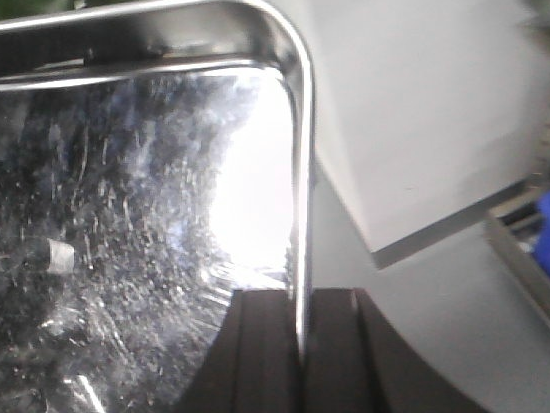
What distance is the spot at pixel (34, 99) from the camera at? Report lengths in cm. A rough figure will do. 18 cm
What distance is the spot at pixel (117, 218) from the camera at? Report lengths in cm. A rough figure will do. 16 cm
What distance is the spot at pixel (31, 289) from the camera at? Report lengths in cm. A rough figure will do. 17 cm
